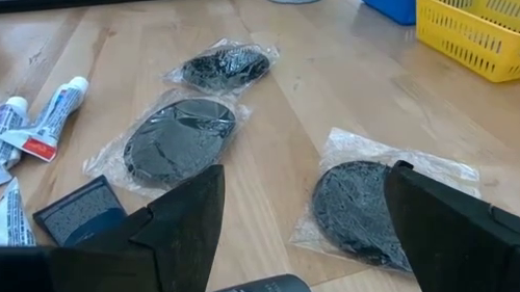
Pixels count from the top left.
### Is the horizontal gap from the disc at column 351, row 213 to the right edge bigger than half the image width?
No.

### Compared with the spot now at the image centre, does the disc slip out of the picture later or earlier when the camera turns left?
Earlier.

